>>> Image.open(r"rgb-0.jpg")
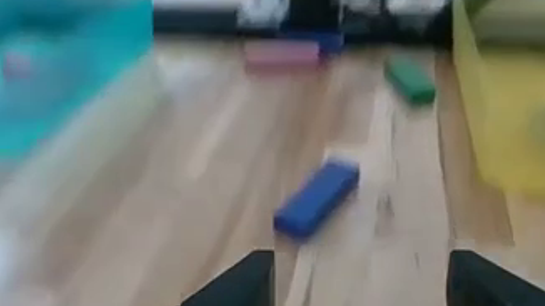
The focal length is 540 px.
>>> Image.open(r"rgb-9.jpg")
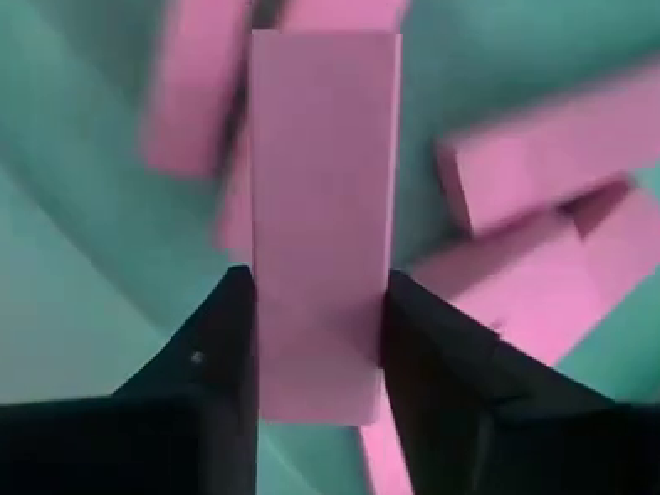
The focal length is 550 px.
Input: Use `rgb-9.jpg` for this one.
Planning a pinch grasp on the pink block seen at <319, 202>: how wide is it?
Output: Probably around 2.3 cm.
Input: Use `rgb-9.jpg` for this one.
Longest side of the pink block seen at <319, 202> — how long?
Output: I'd put the pink block seen at <319, 202> at 6.9 cm.
